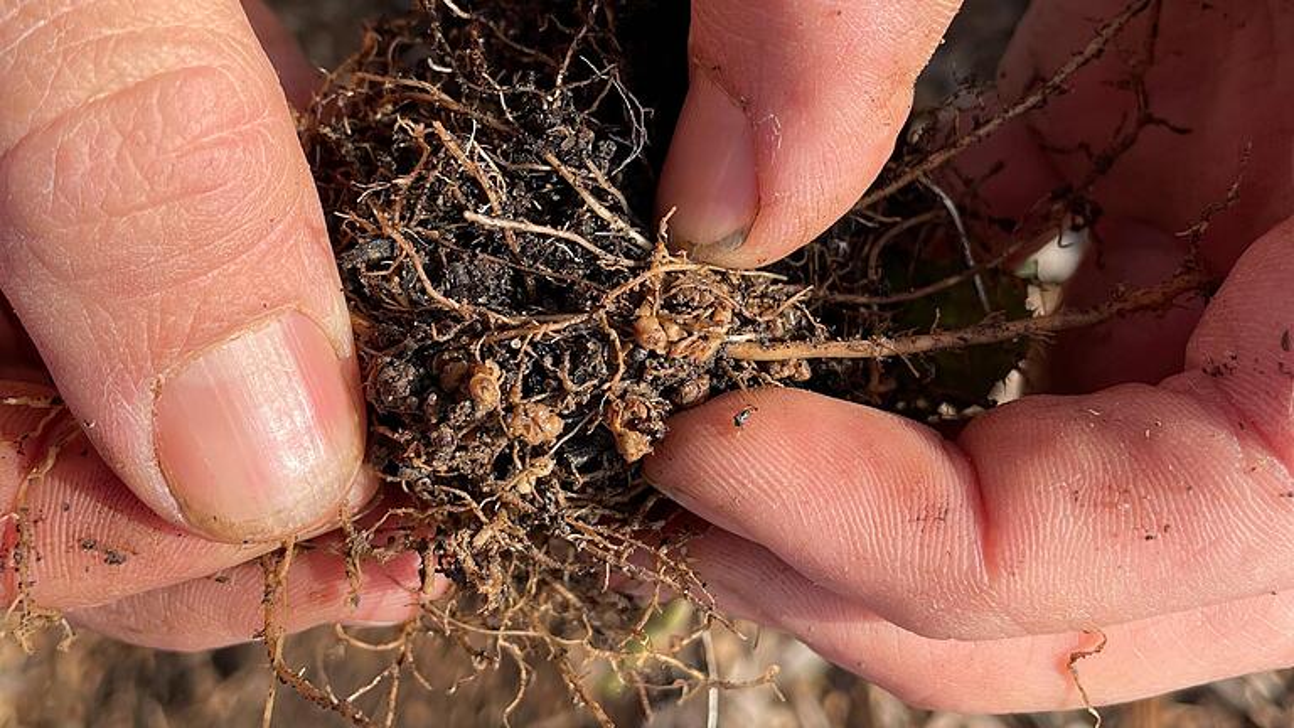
From where the picture was taken, the root located at (x=984, y=329) is about 5 inches away.
The distance separating the spot at (x=95, y=93) and the spot at (x=1264, y=381) is roughly 3 inches.
Measured from the camera, the spot at (x=902, y=10) is 4 inches away.
